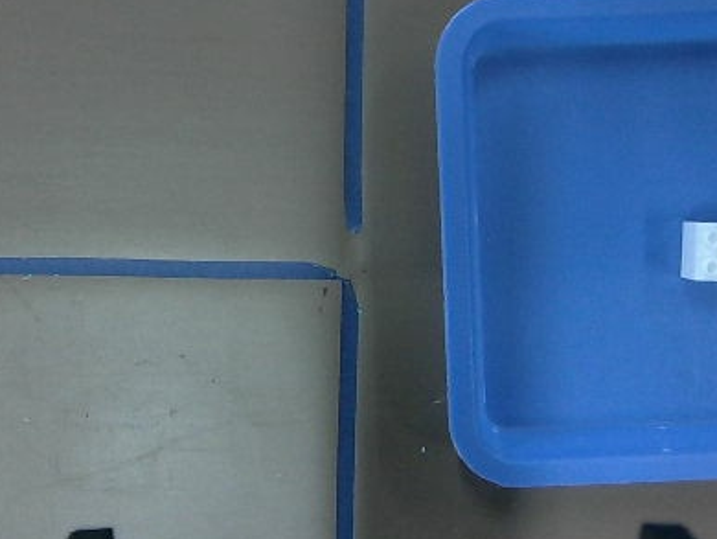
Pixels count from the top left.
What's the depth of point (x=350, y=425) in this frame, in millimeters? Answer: 498 mm
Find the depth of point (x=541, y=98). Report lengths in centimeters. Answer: 48.7 cm
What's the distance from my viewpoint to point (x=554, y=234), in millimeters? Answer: 494 mm
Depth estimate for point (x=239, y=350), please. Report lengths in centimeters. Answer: 49.1 cm
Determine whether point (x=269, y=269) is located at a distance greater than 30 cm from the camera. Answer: yes
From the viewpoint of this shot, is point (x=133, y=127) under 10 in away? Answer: no
